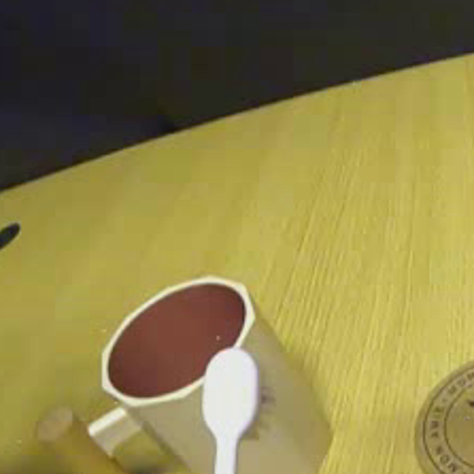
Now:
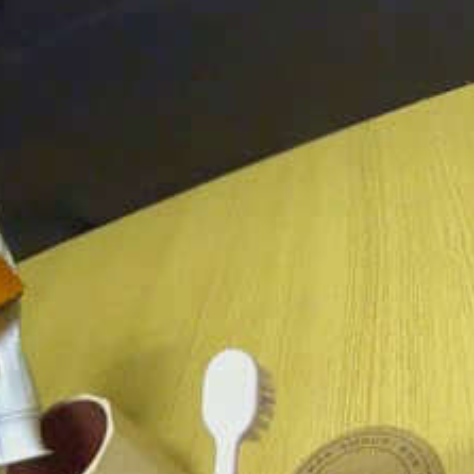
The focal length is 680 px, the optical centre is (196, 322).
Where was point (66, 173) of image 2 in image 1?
[161, 68]
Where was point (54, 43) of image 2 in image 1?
out of view
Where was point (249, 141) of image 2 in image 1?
[367, 57]
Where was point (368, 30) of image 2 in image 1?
out of view
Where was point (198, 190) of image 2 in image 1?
[304, 103]
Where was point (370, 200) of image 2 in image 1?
out of view
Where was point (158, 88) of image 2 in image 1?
out of view
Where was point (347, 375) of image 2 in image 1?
out of view
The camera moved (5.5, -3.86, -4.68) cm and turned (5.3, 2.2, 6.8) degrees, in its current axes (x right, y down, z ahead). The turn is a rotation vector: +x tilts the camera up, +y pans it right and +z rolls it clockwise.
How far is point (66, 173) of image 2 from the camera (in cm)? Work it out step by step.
In image 1: (161, 68)
Lens distortion: too large to triangulate
Depth by eye ≈ 72.8 cm
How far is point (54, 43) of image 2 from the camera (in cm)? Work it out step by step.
In image 1: out of view, so can't triangulate
Depth by eye ≈ 59.0 cm
